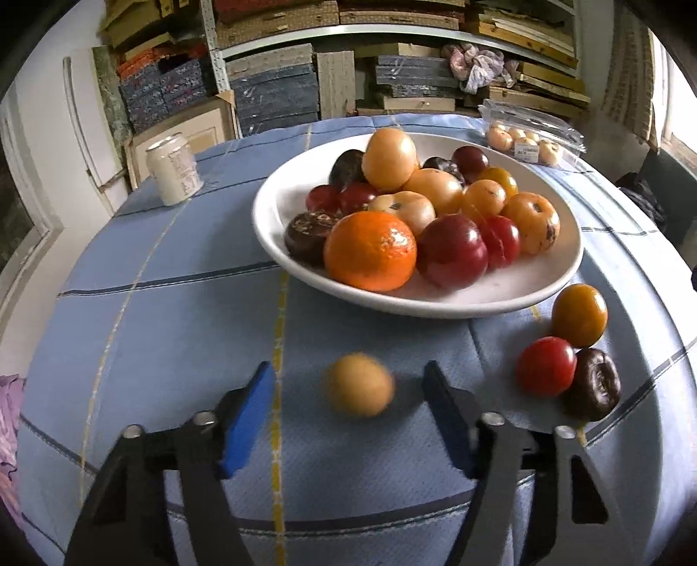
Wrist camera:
The point at (x=443, y=293) lies at roughly 0.14 metres from the camera.
The distance from the big orange at pixel (x=370, y=250) to the white bowl at pixel (x=558, y=279) is 0.11 metres.
Checking the point at (x=257, y=337) against the small tan fruit at pixel (x=360, y=385), the farther from the camera turns out to be the point at (x=257, y=337).
Relative to the camera, the red fruit at pixel (x=546, y=367) sits at a depth of 0.09 metres.
Straight-line distance, the orange-yellow fruit at pixel (x=580, y=315) to the pale can at pixel (x=173, y=169): 0.40 metres.
For the big orange at pixel (x=370, y=250) versus the pale can at pixel (x=173, y=169), closer to the camera is the big orange.
The distance between the camera and the point at (x=361, y=466) comes out to 0.10 metres.
